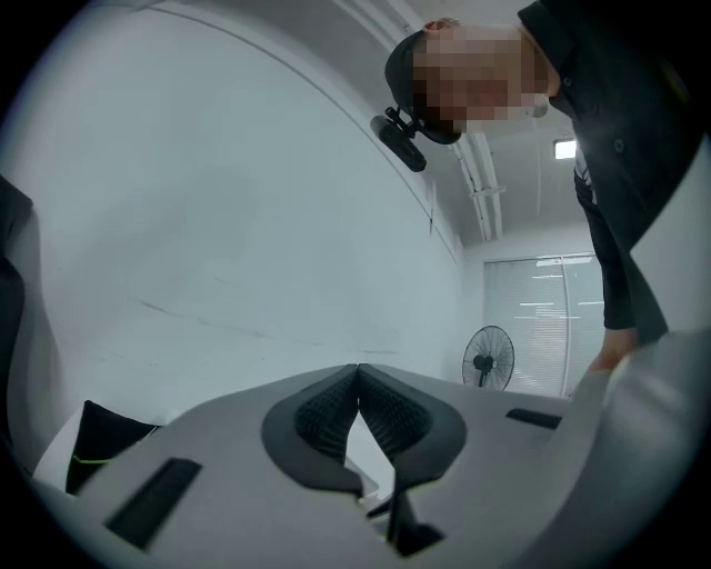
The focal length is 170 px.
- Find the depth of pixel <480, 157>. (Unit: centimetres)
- That's 112.2 cm.
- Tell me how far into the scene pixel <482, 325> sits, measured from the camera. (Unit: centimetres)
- Somewhere near 185.8 cm.
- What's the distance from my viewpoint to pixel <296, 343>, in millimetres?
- 477 mm from the camera.
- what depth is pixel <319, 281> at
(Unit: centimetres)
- Around 54.7 cm.
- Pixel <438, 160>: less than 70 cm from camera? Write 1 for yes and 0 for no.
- 0
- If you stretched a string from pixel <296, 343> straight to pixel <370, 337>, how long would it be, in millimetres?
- It's about 349 mm.
